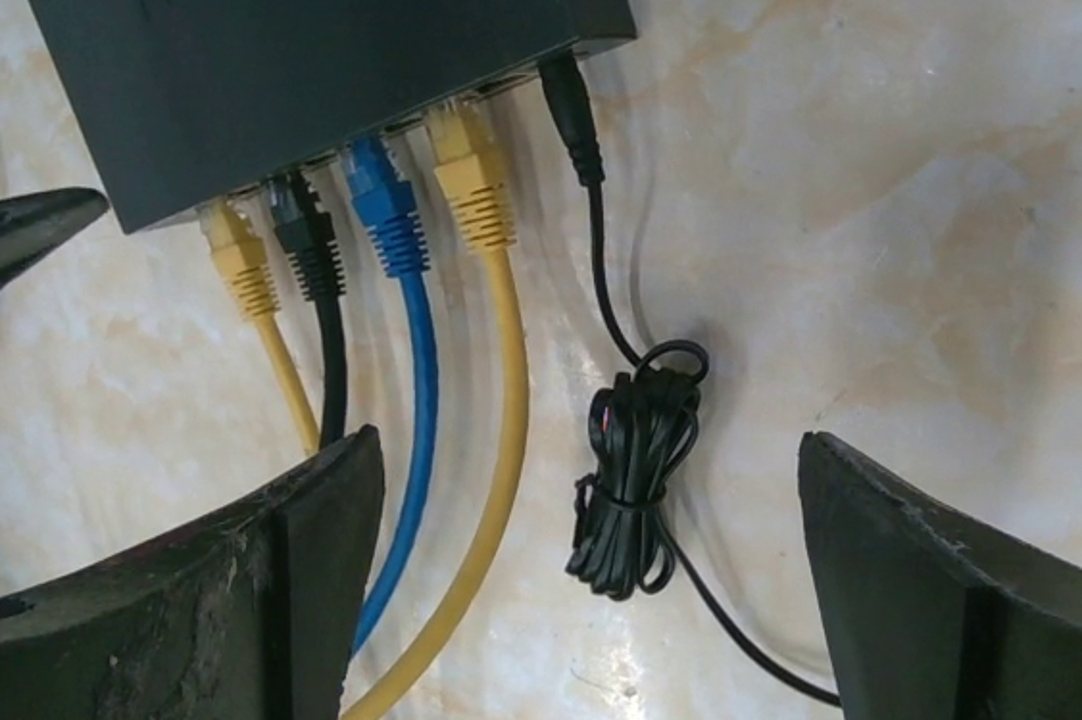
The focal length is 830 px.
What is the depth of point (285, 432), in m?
0.267
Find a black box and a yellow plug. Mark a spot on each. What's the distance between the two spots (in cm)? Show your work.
Black box: pixel (273, 2), depth ≈ 18.4 cm
Yellow plug: pixel (471, 173), depth ≈ 18.3 cm
Difference across the image ≈ 5.9 cm
Depth difference = 18.4 - 18.3 = 0.1 cm
Total distance = √(difference across the image² + depth difference²) = √(5.9² + 0.1²) = 5.9 cm
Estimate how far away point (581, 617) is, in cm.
23.1
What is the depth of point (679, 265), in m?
0.185
